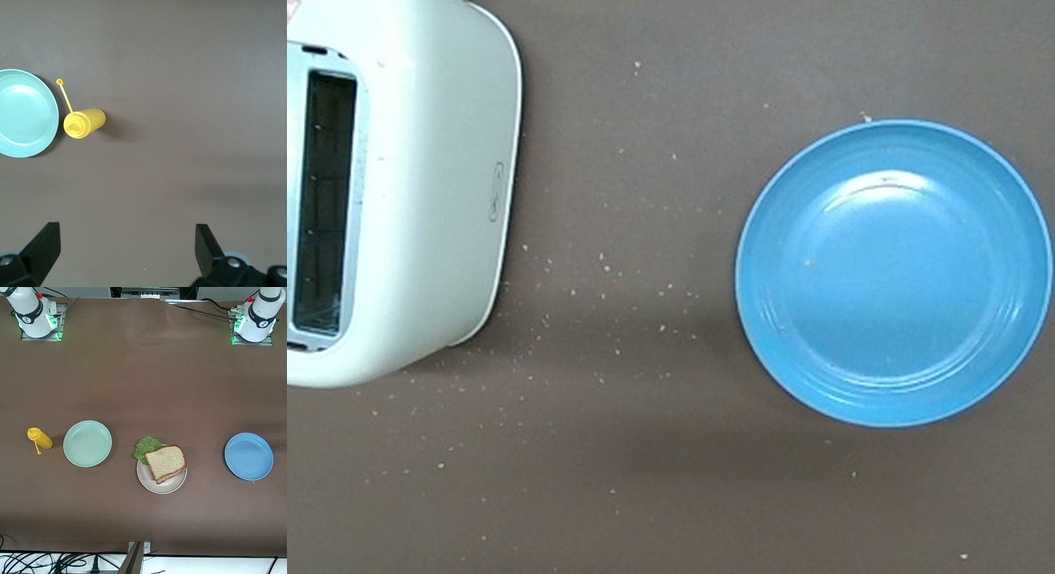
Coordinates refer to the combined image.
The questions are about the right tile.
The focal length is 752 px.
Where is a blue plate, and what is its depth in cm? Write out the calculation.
Pixel: (895, 275)
Endpoints: (781, 385), (1006, 162)
Size in the image = sqrt((1006 - 781)^2 + (385 - 162)^2) = 317 px
True size: about 19.8 cm
Depth = focal length * true size / size in the image = 752 * 19.8 / 317 = 47.0 cm
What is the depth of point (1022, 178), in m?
0.46
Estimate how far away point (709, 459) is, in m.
0.54
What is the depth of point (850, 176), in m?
0.48
